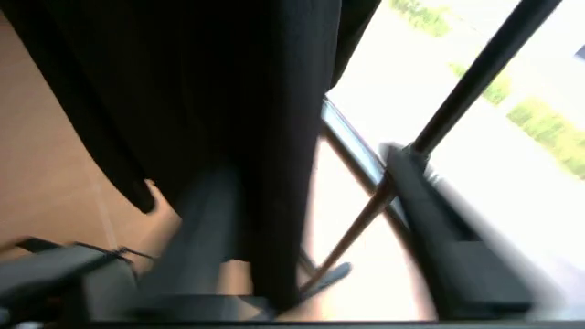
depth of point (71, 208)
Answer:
approx. 103.8 cm
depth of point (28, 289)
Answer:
approx. 68.9 cm
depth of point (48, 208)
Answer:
approx. 102.9 cm
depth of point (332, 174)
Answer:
approx. 118.7 cm
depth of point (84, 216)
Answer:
approx. 103.0 cm
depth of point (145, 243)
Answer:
approx. 101.7 cm
